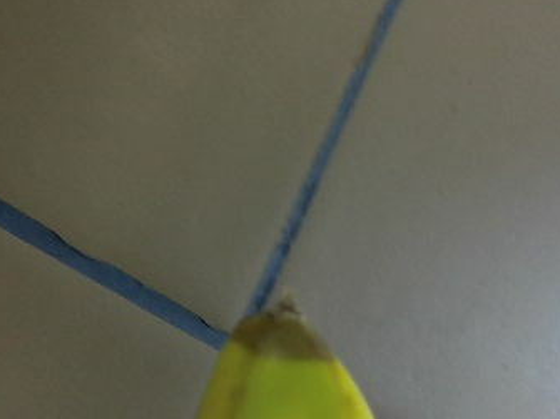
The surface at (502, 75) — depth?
~0.498m
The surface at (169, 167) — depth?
~0.361m
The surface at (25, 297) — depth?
~0.326m
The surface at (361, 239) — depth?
~0.439m
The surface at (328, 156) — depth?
~0.418m
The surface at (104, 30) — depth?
~0.334m
